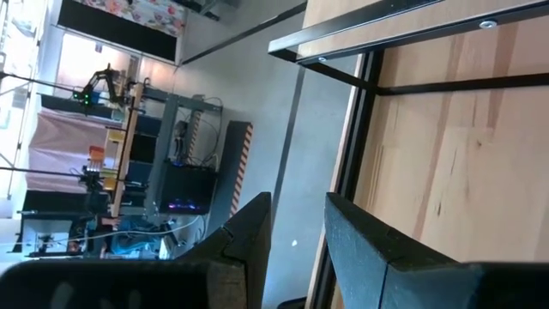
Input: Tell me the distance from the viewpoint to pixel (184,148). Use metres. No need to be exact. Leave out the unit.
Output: 3.1
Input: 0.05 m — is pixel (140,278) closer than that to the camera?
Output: Yes.
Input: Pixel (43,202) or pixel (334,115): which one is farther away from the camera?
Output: pixel (43,202)
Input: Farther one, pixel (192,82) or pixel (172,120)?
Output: pixel (192,82)
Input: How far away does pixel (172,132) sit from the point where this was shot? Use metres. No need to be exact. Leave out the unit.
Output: 3.0
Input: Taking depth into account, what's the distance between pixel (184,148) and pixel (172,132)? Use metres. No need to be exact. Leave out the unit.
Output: 0.2
